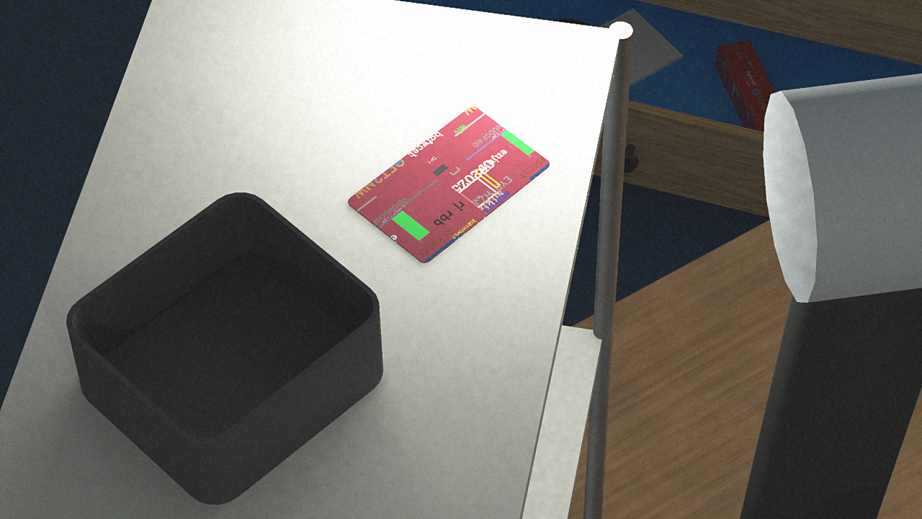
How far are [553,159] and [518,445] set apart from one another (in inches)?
6.51

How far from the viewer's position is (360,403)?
1.099 metres

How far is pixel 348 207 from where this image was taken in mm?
1169

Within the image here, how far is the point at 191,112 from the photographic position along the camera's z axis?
47.52 inches

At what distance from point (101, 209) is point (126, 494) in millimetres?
162

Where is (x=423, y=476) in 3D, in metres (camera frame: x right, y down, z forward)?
(-0.017, 0.094, 1.075)

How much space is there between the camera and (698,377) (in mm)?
1742

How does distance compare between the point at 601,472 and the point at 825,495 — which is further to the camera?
the point at 601,472

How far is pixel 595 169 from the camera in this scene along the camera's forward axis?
2785 millimetres

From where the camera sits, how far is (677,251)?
290.4 centimetres

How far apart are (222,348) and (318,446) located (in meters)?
0.068

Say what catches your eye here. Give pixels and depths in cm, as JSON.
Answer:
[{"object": "card", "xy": [448, 184], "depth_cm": 117.6}]

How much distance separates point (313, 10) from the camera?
1.248 m

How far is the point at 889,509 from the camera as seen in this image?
5.489 ft

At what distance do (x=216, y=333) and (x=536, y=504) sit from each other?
307 mm

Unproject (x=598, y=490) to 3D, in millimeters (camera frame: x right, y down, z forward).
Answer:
(88, 147, 1564)

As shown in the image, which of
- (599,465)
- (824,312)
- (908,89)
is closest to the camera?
(908,89)

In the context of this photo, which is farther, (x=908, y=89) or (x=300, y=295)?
(x=300, y=295)
